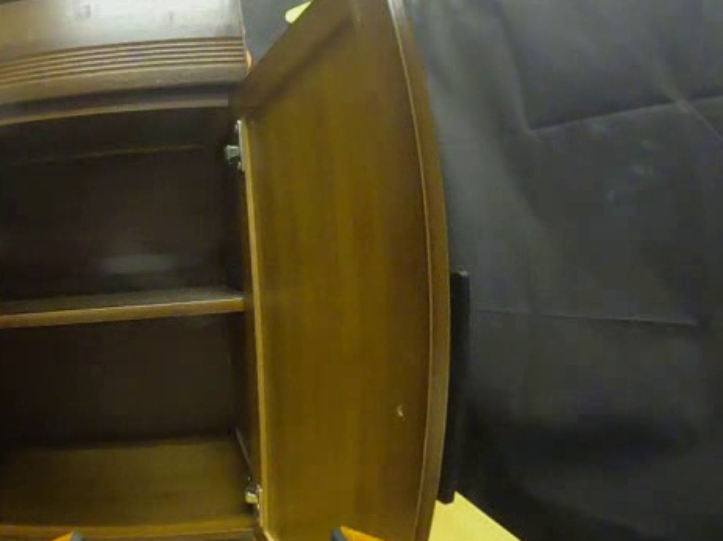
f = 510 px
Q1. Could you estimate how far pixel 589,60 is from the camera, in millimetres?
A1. Depth: 788 mm.

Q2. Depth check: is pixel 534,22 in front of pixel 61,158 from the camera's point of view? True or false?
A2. False.

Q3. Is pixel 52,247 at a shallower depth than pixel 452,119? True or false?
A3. True.

